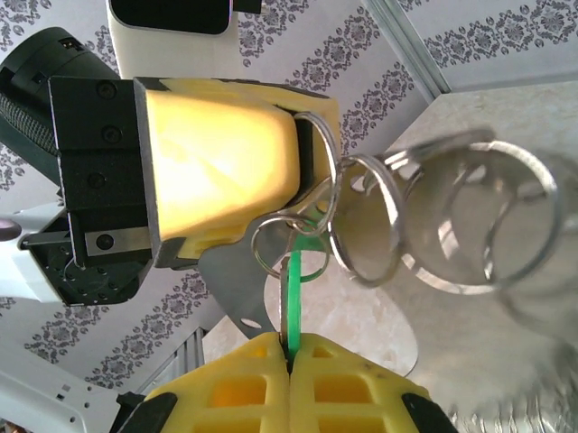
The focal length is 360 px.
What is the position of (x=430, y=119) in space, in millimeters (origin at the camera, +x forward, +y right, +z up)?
(690, 276, 197)

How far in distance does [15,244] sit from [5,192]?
499mm

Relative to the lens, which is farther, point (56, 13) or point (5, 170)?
point (5, 170)

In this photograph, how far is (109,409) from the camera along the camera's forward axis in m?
0.409

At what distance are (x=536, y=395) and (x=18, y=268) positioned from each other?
15.03 inches

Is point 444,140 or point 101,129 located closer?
point 101,129

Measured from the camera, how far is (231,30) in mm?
142

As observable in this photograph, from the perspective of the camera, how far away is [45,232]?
0.773 feet

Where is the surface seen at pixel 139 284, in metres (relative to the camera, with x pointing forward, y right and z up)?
(0.237, -0.100, -0.043)

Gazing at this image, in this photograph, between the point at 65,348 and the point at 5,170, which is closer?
the point at 5,170

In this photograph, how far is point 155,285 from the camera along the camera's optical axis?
0.715 metres

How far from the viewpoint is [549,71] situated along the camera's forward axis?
543 millimetres

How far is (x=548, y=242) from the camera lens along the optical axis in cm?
34.8

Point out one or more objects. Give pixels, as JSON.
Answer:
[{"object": "small ring", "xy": [254, 248]}]

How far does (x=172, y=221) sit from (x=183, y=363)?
70.9 centimetres

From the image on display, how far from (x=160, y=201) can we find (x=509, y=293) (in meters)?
0.364

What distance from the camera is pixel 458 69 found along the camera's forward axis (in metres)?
0.694

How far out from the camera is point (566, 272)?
316 mm
